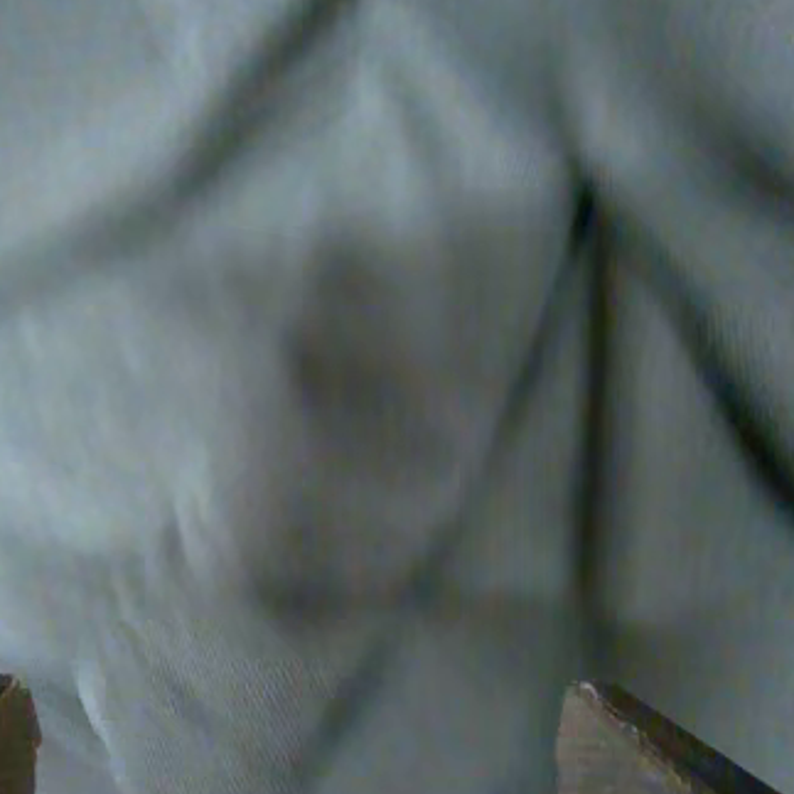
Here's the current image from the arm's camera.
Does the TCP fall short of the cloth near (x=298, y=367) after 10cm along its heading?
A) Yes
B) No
B)
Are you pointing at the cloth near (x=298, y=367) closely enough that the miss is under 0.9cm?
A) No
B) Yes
A)
